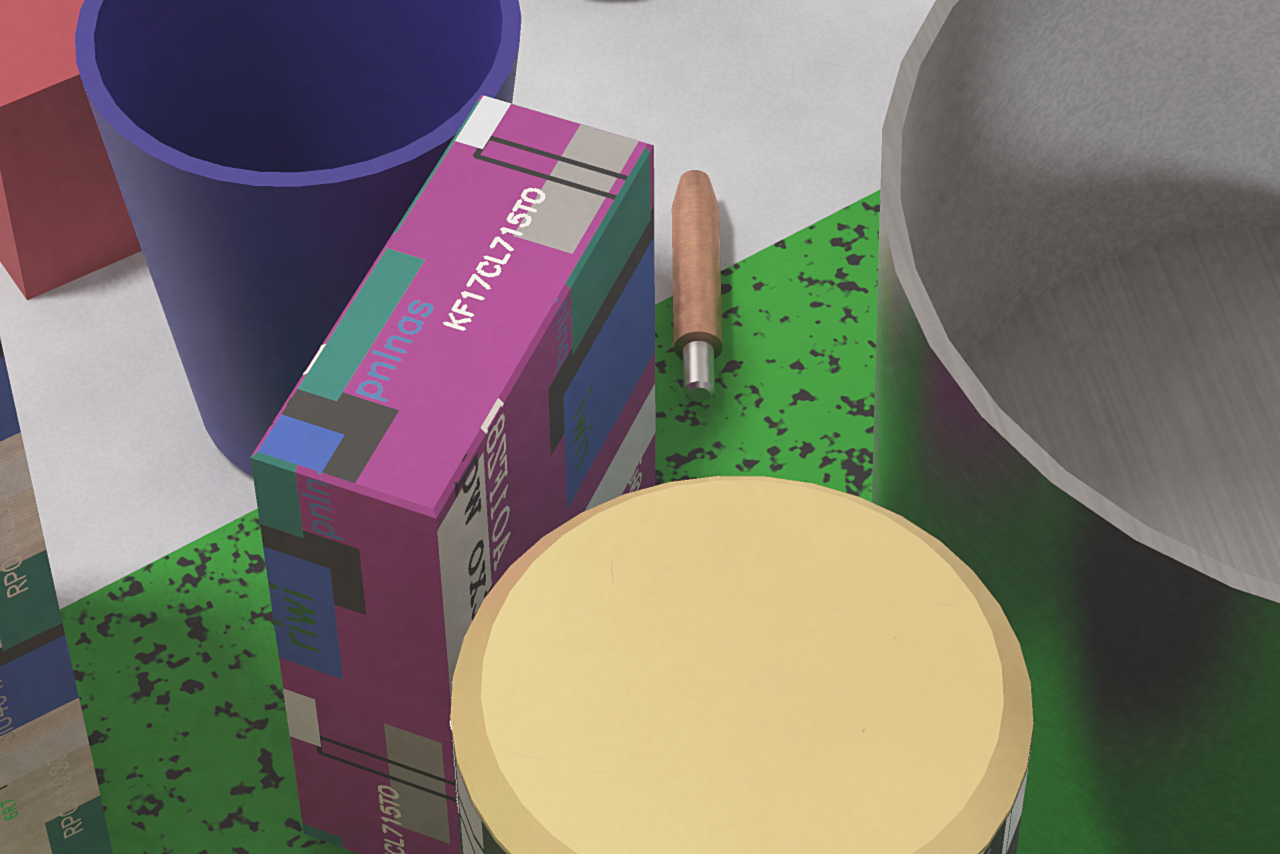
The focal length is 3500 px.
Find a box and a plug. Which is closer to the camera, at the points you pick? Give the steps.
Box: pixel (451, 451), depth ≈ 48.6 cm
Plug: pixel (696, 283), depth ≈ 62.4 cm
Depths: 48.6 < 62.4
Closer: box
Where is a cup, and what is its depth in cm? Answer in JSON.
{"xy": [277, 110], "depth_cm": 60.3}
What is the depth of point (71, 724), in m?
0.510
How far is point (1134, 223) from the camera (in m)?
0.629
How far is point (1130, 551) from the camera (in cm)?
47.8
